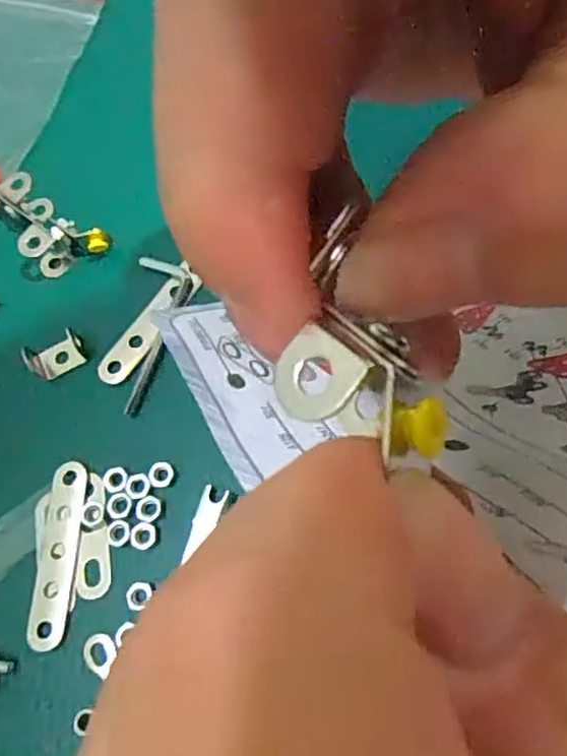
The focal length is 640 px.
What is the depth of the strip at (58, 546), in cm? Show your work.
Endpoints: (67, 462), (39, 653)
Actual size ≈ 5.2 cm
Size in pixels = sqrt((67 - 39)^2 + (653 - 462)^2) = 193 px
Depth = focal length * actual size / size in pixels = 640 * 5.2 / 193 = 17.2 cm
